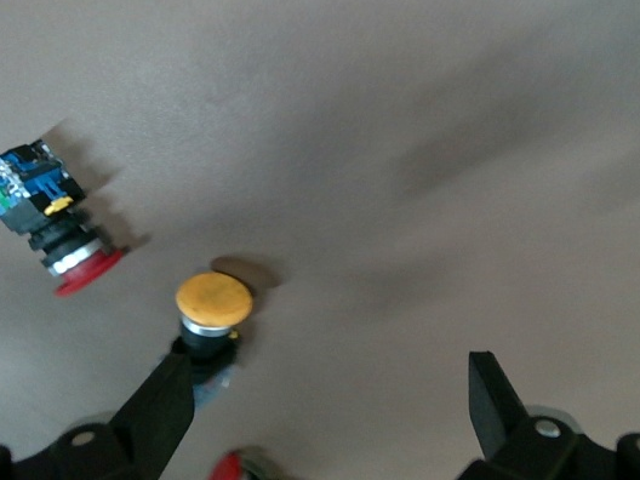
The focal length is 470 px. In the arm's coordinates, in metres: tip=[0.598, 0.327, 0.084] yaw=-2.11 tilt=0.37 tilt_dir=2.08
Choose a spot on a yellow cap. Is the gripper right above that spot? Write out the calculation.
Yellow cap: pixel (211, 298)
Spot straight below the gripper: (370, 238)
Error right in the image ≈ -0.079 m
Error up in the image ≈ -0.028 m
Image right, in the arm's axes = (cos(yaw), sin(yaw)) = (cos(-2.11), sin(-2.11)) = (-0.513, -0.858)
Image up, in the arm's axes = (-sin(yaw), cos(yaw)) = (0.858, -0.513)
Move = error right × image right + error up × image up = -0.079 × (-0.513, -0.858) + (-0.028) × (0.858, -0.513) = (0.017, 0.082) m
Target = tip + move = (0.598, 0.327) + (0.017, 0.082) = (0.615, 0.409) m
Distance to move = √(0.017² + 0.082²) = 0.084 m
Lined up (within 0.02 m)? 0.084 ≥ 0.02, so no
